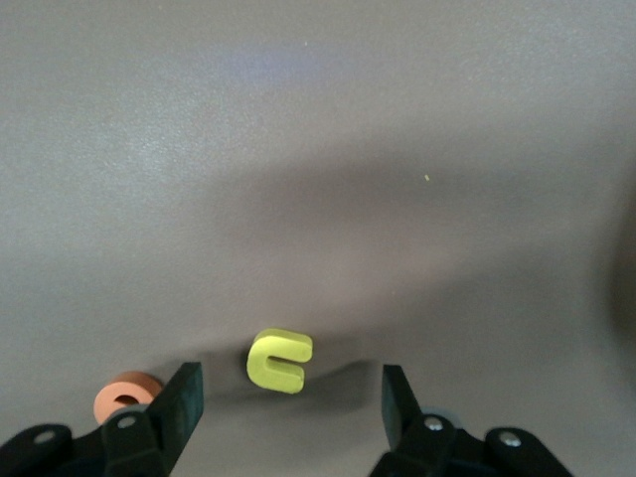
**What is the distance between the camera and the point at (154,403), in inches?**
About 4.8 inches

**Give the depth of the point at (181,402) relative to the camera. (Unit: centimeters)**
About 13.1 centimeters

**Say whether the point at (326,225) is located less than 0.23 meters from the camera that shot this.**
Yep

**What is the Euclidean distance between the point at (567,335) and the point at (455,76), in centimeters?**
About 11.6 centimeters

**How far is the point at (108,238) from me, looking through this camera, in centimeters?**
About 15.0 centimeters

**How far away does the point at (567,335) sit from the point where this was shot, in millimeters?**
About 161 millimeters

